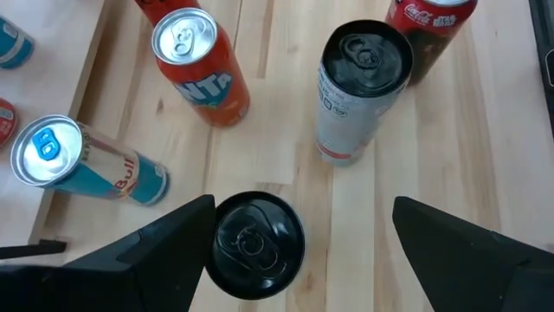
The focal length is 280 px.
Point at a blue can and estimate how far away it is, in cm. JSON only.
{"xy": [67, 159], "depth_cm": 19.0}
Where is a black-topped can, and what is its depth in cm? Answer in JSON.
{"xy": [366, 64], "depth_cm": 16.9}
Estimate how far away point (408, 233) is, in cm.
9.5
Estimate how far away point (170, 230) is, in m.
0.07
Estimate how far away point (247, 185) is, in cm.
31.2
